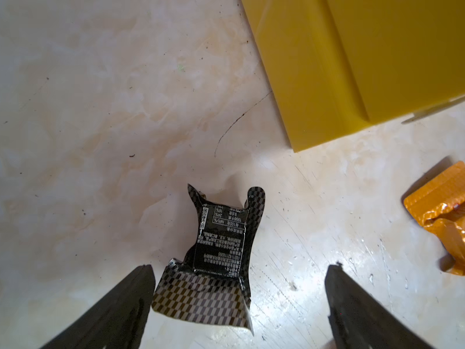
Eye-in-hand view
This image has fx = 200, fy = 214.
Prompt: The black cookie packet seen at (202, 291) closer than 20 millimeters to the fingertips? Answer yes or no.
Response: No

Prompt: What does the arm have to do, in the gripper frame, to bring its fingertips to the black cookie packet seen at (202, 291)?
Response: 21 millimeters left, 34 millimeters down, 15 millimeters forward

